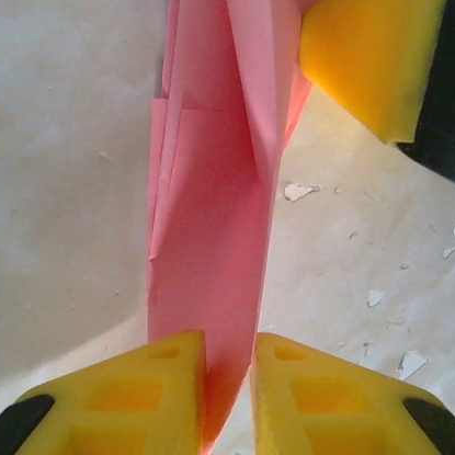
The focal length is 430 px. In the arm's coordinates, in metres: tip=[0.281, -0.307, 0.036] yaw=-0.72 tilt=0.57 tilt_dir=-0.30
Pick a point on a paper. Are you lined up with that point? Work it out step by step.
Paper: pixel (212, 204)
Where the gripper would land: (228, 352)
Offset right in the picture ≈ 0.005 m, ignoring height (the point only appears left of the landing spot because of the viewpoint)
Offset up in the picture ≈ 0.029 m
Picture right, in the arm's axes = (cos(yaw), sin(yaw)) = (cos(-0.72), sin(-0.72)) = (0.752, -0.659)
Picture up, in the arm's axes = (-sin(yaw), cos(yaw)) = (0.659, 0.752)
Move = offset right * picture right + offset up * picture up = 0.005 * (0.752, -0.659) + 0.029 * (0.659, 0.752) = (0.023, 0.019) m
New position = tip + move = (0.281, -0.307) + (0.023, 0.019) = (0.304, -0.288) m
Length of the move = sqrt(0.023^2 + 0.019^2) = 0.030 m
Lined up (within 0.02 m)? 0.030 >= 0.02, so no
